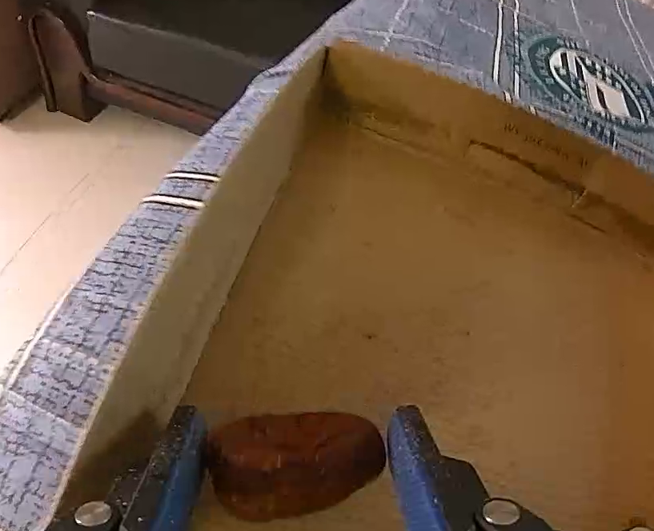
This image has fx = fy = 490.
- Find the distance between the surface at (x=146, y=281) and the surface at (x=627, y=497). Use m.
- About 0.189 m apart.
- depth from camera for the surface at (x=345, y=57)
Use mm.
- Close to 184 mm.
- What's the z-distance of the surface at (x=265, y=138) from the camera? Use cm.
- 15.4 cm.
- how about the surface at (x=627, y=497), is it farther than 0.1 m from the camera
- yes
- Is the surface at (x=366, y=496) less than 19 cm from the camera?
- yes
